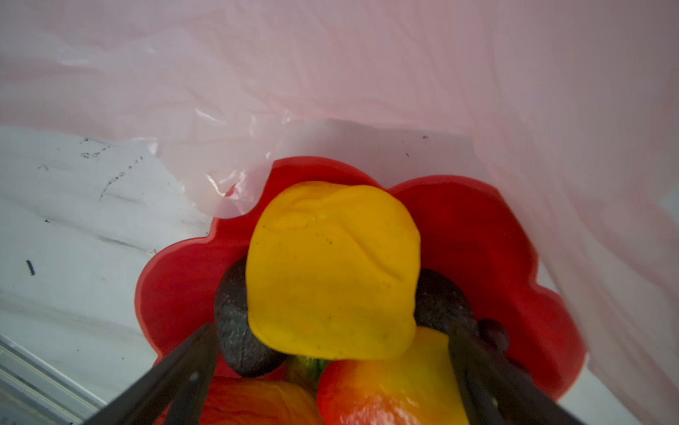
Operator: Would the avocado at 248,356 need a longer hook than the yellow fruit at 333,266 to pull it in to the camera?
Robot: yes
Operator: To line up the gripper with the avocado, which way, left or right, should the avocado be moved in the camera's view?
Robot: right
Operator: Under the rule 'ignore the avocado unless it is the farther of it and the yellow fruit at 333,266 from the lens', is the avocado ignored?
Robot: no
Operator: Which side, left or right, should the arm veer to deliberately nudge the red plate at 477,247?
Robot: right
